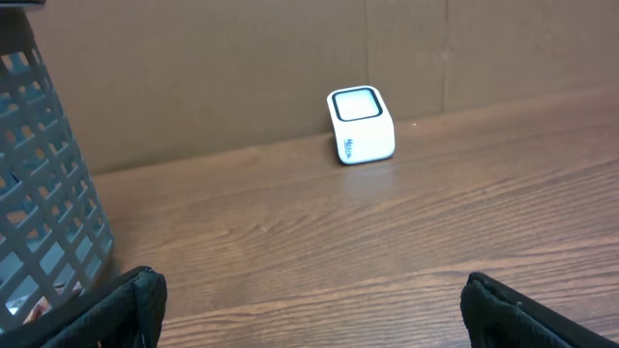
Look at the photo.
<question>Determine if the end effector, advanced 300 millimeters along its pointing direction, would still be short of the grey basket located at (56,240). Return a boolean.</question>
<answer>False</answer>
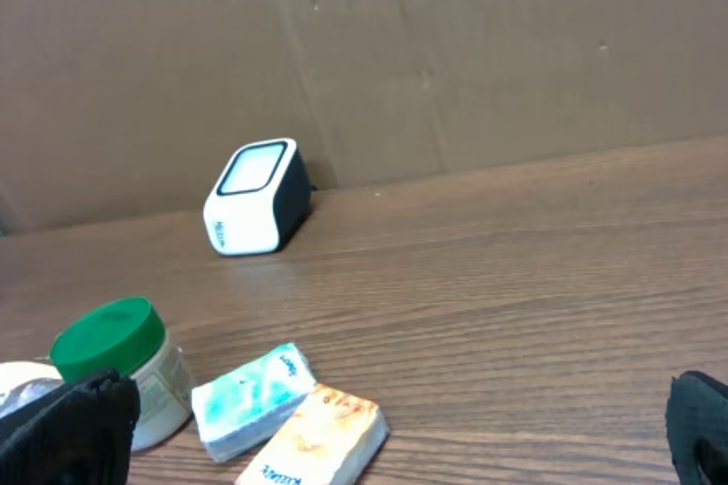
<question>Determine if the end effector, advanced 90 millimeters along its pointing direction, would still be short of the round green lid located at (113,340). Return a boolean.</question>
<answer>True</answer>
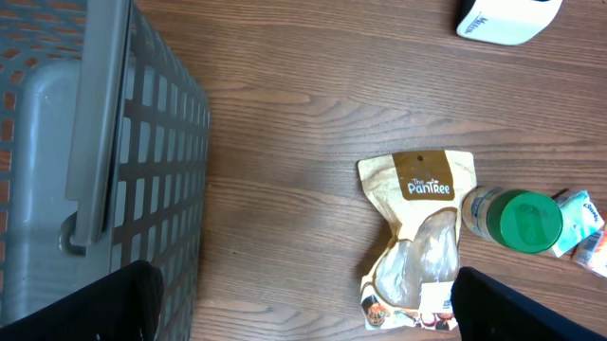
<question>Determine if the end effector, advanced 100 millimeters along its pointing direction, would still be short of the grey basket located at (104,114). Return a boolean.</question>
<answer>False</answer>
